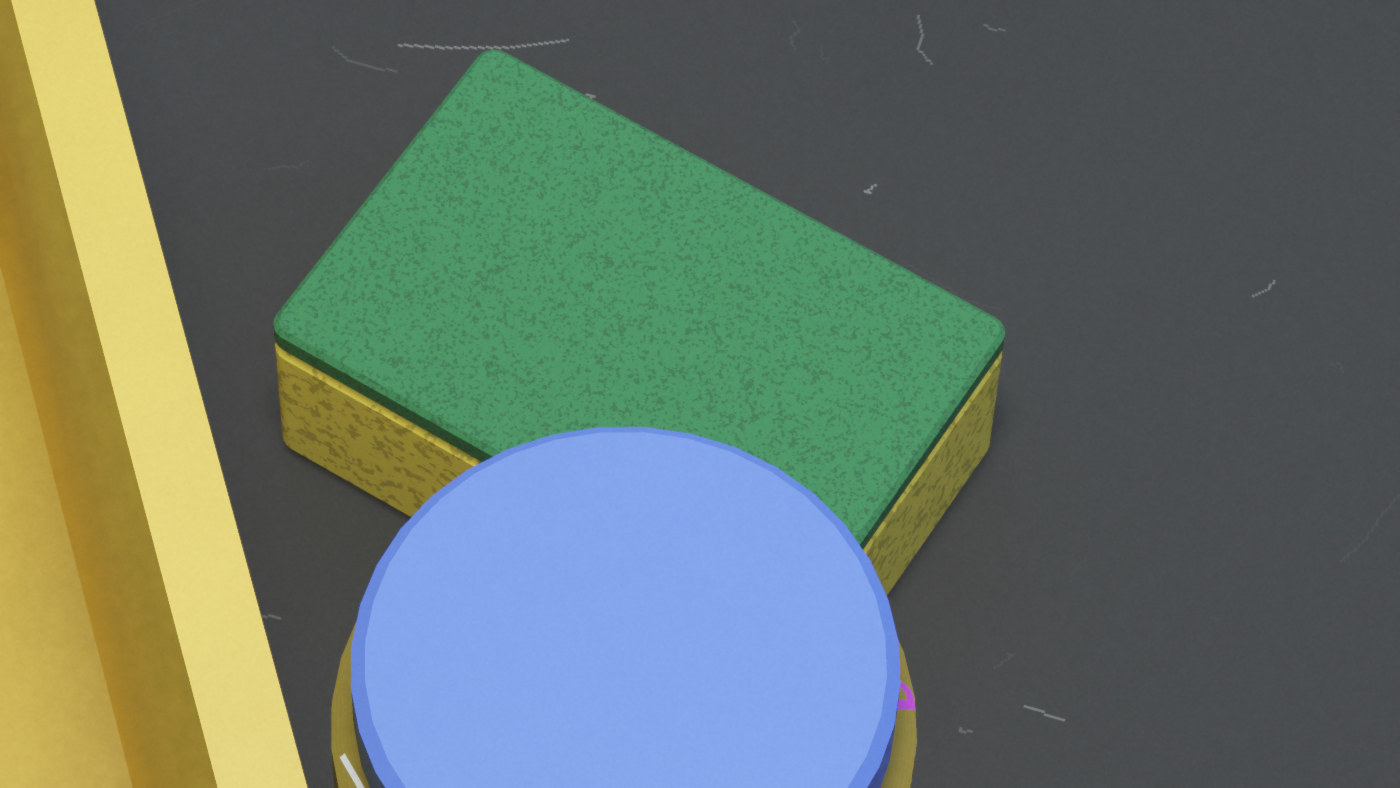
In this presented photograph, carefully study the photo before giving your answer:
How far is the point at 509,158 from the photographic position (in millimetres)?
960

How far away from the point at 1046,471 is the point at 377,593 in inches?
8.34

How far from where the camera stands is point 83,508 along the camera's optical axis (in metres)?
0.89

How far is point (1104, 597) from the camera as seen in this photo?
96.6cm

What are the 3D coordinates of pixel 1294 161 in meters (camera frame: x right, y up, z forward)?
(0.107, 0.042, 1.012)

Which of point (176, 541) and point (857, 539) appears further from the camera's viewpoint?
point (857, 539)

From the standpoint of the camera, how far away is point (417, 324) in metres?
0.94

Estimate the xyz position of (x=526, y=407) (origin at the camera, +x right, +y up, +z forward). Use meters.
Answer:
(-0.029, -0.002, 0.936)

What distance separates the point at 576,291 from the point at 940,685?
0.09 metres

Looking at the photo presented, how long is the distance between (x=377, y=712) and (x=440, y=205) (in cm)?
18.5

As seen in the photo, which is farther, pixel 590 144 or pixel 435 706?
pixel 590 144

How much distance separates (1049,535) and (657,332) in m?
0.08

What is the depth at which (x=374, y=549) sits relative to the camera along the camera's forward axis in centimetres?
96.8

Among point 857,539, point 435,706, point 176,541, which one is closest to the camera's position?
point 176,541

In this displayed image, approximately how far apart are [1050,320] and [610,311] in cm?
9.1

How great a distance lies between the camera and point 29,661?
0.95 m

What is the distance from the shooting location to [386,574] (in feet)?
2.62

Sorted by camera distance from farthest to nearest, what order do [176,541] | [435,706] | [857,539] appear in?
1. [857,539]
2. [435,706]
3. [176,541]

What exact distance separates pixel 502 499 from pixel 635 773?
4.8cm

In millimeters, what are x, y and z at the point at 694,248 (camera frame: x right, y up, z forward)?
(-1, 25, 952)

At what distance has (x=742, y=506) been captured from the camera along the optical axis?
31.68 inches

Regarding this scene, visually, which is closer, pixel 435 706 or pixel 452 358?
pixel 435 706

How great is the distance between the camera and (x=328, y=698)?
37.52 inches
